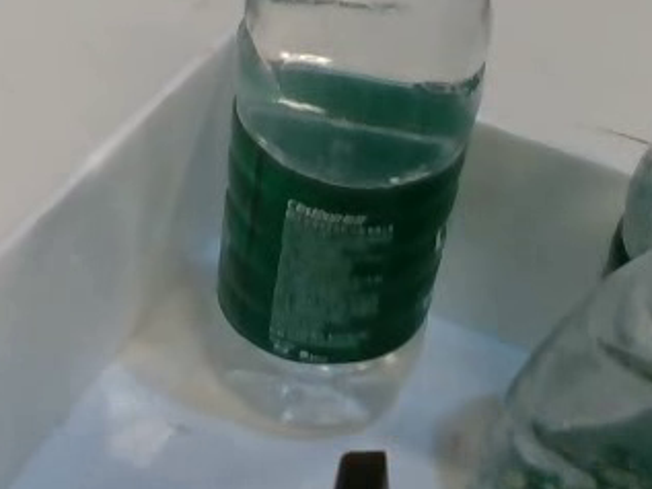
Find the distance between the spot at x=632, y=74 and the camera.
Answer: Maybe 0.531 metres.
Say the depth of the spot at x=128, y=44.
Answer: About 0.503 metres.
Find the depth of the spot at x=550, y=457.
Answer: It's about 0.185 metres away.
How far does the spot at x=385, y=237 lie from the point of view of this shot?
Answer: Roughly 0.305 metres.
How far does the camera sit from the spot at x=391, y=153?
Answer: It's about 0.291 metres away.
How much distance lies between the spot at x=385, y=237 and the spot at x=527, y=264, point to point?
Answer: About 0.083 metres.
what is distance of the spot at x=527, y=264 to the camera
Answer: Looks like 0.373 metres.
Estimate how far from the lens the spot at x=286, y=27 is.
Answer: I'd say 0.282 metres.
